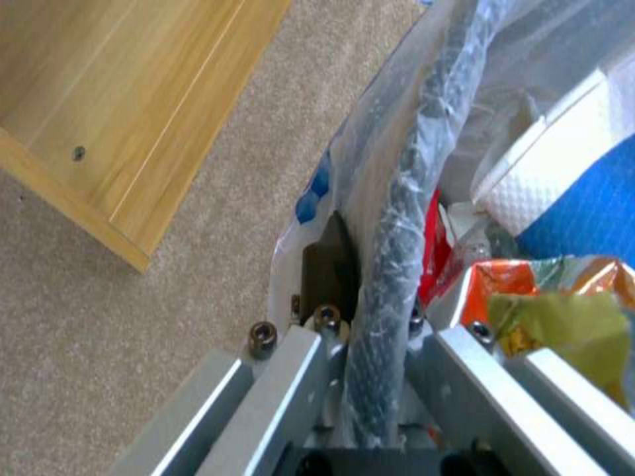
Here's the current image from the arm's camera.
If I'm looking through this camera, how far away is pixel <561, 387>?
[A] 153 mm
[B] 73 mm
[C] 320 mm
B
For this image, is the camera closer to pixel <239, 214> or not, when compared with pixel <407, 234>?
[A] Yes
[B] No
B
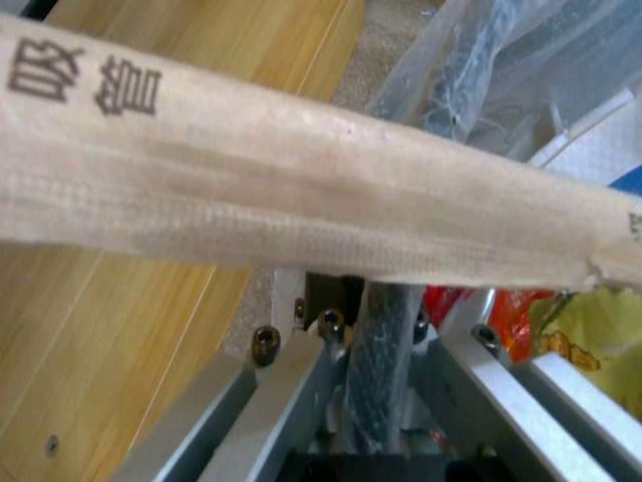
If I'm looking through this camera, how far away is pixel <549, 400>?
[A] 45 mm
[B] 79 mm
B
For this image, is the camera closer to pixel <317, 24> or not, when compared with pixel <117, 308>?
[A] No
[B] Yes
A
